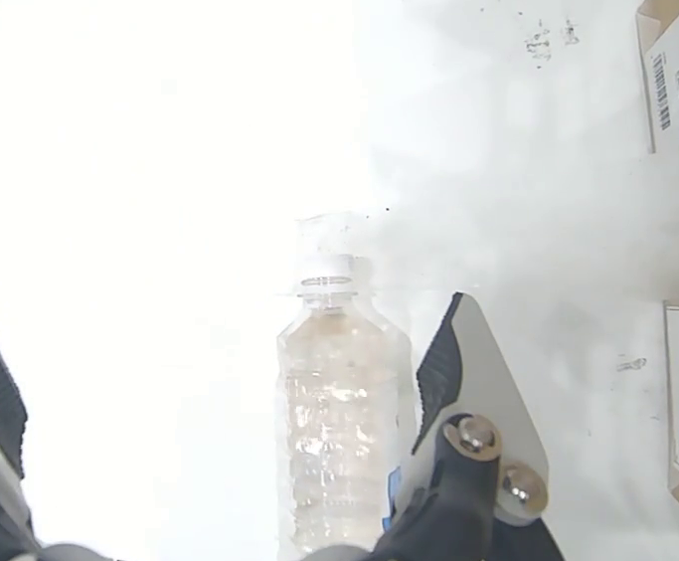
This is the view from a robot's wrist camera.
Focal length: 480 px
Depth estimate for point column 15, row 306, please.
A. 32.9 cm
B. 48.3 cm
A. 32.9 cm
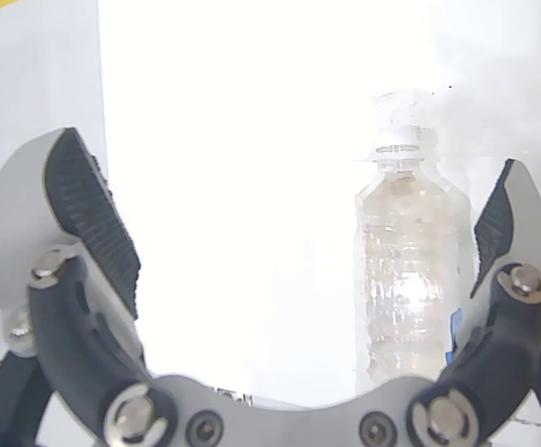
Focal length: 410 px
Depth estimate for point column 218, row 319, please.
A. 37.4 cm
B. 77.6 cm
A. 37.4 cm
